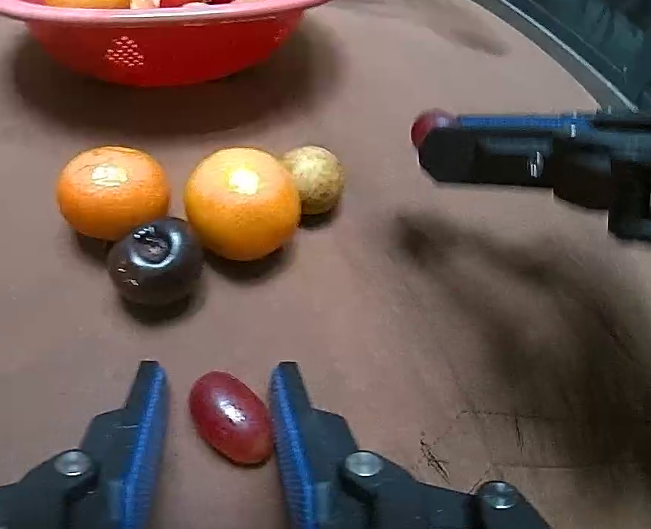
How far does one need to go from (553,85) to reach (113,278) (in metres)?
0.366

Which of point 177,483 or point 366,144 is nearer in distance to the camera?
point 177,483

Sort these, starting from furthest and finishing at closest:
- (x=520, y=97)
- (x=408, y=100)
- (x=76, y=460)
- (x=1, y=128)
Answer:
(x=520, y=97), (x=408, y=100), (x=1, y=128), (x=76, y=460)

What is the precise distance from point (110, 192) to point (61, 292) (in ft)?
0.128

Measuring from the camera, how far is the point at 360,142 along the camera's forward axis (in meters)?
0.211

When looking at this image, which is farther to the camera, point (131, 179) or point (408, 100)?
point (408, 100)

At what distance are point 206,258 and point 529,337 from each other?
129 millimetres

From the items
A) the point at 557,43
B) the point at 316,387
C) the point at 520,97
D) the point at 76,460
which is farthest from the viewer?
the point at 557,43

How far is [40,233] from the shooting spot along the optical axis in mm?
142

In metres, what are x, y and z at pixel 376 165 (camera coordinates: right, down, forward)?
(0.024, -0.044, 0.204)

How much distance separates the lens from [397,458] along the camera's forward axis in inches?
5.10

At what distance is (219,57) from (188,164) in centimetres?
5.1

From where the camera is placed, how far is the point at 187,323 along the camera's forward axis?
13.8 centimetres

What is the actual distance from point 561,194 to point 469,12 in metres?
0.357

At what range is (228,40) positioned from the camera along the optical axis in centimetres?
17.3

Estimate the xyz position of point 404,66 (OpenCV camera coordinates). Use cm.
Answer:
(5.6, -12.5, 27.1)

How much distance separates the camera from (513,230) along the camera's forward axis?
202 mm

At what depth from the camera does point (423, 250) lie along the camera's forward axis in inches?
7.11

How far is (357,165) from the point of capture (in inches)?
7.87

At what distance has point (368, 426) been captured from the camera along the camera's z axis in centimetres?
13.4

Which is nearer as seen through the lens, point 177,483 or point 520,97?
point 177,483

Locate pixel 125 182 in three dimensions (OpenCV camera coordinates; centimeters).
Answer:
(-6.0, -2.5, 12.7)

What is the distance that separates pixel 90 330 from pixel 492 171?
0.429 feet
